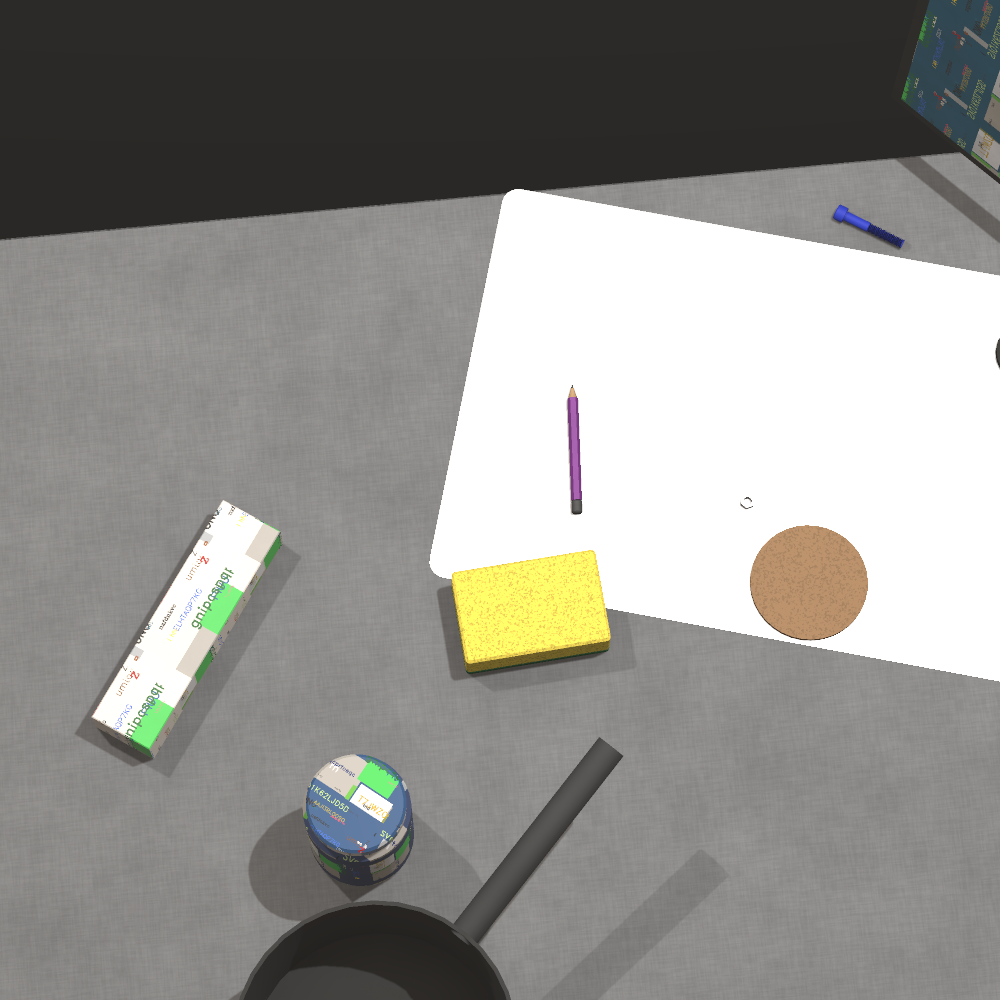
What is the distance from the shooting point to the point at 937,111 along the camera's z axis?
277.1 cm

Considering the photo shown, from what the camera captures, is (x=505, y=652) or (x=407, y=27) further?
(x=407, y=27)

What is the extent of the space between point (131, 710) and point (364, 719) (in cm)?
17.4

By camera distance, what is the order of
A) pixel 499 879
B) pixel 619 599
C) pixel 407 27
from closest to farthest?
pixel 499 879 < pixel 619 599 < pixel 407 27

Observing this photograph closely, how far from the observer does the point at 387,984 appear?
107.58 inches

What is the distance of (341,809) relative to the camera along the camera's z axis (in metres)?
2.64

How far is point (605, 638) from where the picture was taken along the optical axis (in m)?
2.77

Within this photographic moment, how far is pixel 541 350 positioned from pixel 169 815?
1.493 feet

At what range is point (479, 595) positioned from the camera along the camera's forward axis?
277.5 cm

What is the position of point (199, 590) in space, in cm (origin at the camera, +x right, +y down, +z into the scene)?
(-22.3, 6.7, 277.8)

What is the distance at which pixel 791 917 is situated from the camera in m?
2.75

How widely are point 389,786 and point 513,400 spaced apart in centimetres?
35.9

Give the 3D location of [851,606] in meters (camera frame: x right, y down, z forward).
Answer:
(0.264, 0.080, 2.809)

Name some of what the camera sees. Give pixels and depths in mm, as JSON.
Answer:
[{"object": "box", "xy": [187, 629], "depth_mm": 2770}, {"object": "jar", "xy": [359, 820], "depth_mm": 2640}]

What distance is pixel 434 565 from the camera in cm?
282.1

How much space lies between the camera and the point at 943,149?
370.5 cm

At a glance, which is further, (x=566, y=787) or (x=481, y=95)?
(x=481, y=95)

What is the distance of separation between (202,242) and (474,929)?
0.60 metres
